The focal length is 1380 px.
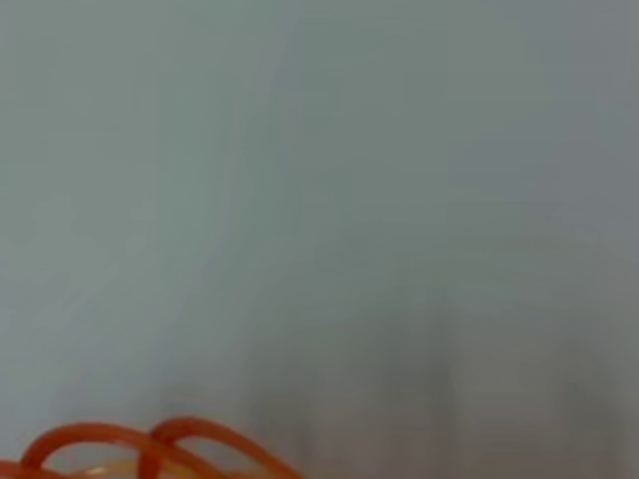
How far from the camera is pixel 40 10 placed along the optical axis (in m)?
0.37

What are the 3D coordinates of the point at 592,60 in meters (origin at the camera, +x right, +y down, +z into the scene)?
(0.049, -0.033, 0.261)

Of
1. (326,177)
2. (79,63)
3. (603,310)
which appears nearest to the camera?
(603,310)

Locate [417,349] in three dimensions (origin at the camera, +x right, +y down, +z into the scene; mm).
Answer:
(18, 21, 264)

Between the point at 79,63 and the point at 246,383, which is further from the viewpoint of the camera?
the point at 79,63

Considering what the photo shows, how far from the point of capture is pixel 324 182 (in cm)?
29.0

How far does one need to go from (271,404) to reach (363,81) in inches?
2.76

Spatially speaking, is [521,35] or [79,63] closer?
[521,35]

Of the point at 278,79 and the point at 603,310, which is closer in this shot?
the point at 603,310

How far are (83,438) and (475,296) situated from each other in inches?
3.81

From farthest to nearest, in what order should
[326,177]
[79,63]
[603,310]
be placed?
[79,63]
[326,177]
[603,310]

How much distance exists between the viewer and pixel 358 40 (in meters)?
0.30

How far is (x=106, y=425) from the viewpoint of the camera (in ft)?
0.99

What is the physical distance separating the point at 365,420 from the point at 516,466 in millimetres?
33

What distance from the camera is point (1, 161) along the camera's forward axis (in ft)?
1.17

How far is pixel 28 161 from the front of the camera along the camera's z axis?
0.35 metres

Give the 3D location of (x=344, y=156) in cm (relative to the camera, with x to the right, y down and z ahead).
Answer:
(0.5, -1.7, 28.9)

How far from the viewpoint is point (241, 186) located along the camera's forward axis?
0.996 ft

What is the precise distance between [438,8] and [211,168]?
63 millimetres

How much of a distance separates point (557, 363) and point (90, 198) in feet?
0.43

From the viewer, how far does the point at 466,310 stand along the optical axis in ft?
0.85

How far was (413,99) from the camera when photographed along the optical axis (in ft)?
0.93

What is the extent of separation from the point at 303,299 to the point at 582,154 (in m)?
0.06
